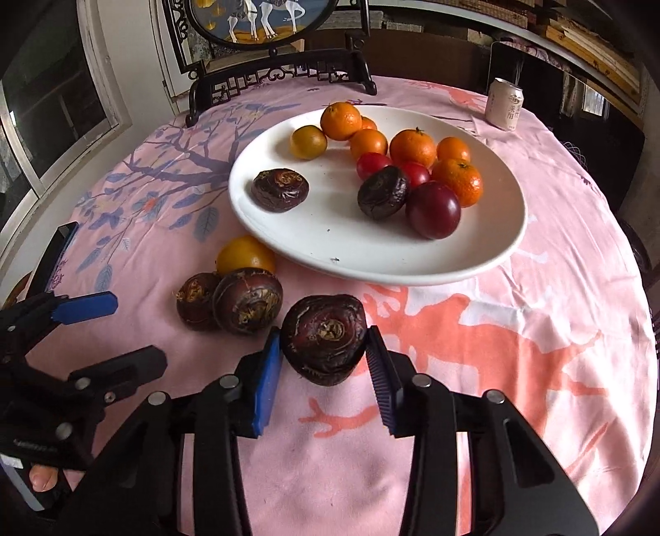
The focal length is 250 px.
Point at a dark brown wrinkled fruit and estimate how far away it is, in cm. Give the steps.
Location: (324, 330)
Opposite edges: (323, 295), (323, 385)
Size in the image = 385 - 295 = 90 px
True size ≈ 4.2 cm
Depth = focal length · true size / size in the image = 250 · 4.2 / 90 = 11.7 cm
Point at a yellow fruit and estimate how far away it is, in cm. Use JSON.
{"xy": [308, 142], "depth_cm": 22.1}
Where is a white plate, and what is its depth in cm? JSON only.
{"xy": [326, 233], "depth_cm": 18.1}
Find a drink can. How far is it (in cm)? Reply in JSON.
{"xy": [505, 97], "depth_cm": 26.8}
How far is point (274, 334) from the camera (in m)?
0.112
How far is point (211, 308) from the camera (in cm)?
14.1
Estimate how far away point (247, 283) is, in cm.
12.7
